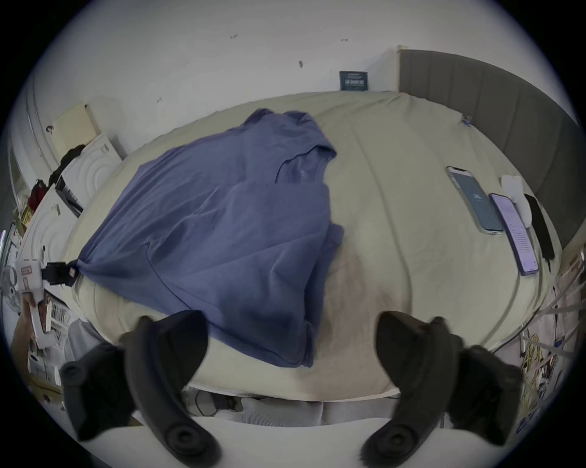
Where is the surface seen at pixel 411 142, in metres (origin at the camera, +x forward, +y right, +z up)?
(0.272, 0.246, 0.190)

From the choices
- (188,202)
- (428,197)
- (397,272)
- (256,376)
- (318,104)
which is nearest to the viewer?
(256,376)

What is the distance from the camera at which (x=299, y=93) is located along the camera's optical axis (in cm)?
72.5

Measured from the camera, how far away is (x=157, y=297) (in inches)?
7.88

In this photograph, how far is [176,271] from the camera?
0.696 ft

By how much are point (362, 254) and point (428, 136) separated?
0.38 m

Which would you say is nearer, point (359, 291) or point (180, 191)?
point (359, 291)

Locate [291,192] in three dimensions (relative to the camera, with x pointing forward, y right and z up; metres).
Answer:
(0.243, -0.002, 0.060)

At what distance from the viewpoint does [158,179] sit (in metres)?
0.34

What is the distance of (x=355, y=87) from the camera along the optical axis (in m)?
0.78

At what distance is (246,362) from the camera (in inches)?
4.65

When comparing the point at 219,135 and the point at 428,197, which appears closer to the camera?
the point at 428,197

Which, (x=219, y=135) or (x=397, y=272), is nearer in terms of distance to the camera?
(x=397, y=272)

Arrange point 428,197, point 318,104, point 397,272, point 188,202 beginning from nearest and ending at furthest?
point 397,272, point 428,197, point 188,202, point 318,104

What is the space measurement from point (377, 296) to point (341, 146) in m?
0.26

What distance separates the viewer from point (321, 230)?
0.621 feet

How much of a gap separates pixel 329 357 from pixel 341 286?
62 millimetres

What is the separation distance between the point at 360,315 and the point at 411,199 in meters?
0.16

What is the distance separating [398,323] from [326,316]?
6.2 centimetres

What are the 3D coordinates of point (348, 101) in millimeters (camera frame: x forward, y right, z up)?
(471, 192, 463)

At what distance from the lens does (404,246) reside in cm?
15.7

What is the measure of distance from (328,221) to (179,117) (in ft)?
4.42

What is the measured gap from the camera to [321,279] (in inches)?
6.38
